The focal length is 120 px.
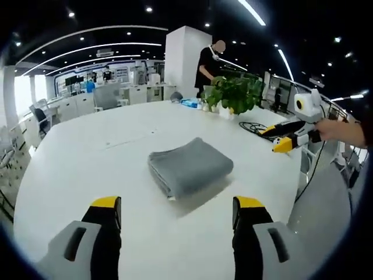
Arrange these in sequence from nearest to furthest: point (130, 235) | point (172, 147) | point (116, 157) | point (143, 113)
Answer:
point (130, 235), point (116, 157), point (172, 147), point (143, 113)

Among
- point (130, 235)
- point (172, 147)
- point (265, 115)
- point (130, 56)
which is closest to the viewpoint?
point (130, 235)

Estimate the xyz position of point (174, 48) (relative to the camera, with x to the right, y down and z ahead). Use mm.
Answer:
(-251, -2792, 2933)

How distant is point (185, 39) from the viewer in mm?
2528

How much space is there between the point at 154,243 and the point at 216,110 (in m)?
0.871

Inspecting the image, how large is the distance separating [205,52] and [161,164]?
1.785 meters

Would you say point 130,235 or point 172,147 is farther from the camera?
point 172,147

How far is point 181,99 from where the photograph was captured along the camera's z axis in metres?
1.069

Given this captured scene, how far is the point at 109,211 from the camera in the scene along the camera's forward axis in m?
0.069

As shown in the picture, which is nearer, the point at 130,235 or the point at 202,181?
the point at 130,235

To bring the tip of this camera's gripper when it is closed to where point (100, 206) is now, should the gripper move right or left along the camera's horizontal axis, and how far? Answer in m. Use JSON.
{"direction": "left", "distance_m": 0.063}

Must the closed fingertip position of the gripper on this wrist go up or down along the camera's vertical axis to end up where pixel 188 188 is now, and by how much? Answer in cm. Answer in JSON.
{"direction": "down", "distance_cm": 4.2}

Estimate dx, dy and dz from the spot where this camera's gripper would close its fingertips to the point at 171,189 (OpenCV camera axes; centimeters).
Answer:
(-1.9, 4.3, 10.6)

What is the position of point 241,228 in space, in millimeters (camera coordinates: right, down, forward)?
(38, 57, 59)

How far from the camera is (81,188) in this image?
0.772 ft

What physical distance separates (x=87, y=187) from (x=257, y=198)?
1.495ft

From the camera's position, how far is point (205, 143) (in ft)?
1.195

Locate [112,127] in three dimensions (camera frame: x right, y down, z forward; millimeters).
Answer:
(-361, -75, 566)

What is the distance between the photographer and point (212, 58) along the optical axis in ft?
4.769

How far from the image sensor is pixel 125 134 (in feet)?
1.678

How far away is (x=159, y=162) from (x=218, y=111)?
0.693 meters

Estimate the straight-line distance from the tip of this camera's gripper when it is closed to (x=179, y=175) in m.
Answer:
0.135

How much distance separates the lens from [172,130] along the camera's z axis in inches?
22.22

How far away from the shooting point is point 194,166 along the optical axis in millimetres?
286

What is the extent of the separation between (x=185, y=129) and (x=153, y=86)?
2.412 meters

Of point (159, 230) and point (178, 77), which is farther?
point (178, 77)

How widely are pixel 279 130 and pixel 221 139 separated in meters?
0.289
